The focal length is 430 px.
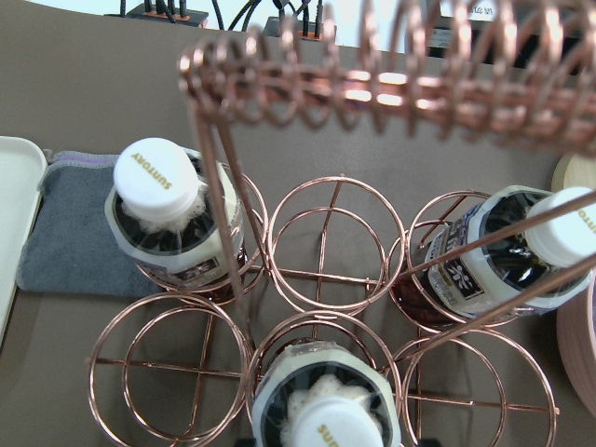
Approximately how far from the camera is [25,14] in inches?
17.64

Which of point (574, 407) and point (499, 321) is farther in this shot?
point (574, 407)

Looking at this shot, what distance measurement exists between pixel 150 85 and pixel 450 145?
0.303 m

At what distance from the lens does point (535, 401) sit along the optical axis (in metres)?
0.351

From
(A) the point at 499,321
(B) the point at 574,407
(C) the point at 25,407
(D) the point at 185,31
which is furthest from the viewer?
(D) the point at 185,31

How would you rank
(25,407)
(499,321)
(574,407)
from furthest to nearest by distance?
(574,407) > (25,407) > (499,321)

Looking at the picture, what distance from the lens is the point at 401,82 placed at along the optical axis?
2.61 inches

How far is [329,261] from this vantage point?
38.1cm

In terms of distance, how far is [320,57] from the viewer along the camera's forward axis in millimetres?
451

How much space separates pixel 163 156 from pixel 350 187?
0.255m

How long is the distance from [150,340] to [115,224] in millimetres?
183

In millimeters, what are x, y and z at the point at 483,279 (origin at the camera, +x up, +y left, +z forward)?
(-28, -88, 206)

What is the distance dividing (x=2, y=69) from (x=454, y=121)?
0.499 metres

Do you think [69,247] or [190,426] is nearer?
[190,426]

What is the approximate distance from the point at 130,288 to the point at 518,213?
0.950 feet

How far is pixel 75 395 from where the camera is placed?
0.334 metres

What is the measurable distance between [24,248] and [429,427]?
35.8 centimetres

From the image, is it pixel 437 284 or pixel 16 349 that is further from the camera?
pixel 16 349

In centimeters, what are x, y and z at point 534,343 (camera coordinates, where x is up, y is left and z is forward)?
(-10.3, -20.0, 36.6)

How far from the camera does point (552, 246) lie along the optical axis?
0.172m

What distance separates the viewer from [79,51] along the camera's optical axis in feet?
1.431

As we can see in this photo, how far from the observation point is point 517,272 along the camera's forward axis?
0.196 m

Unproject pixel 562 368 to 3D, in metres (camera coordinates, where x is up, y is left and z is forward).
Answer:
(-0.123, -0.221, 0.360)
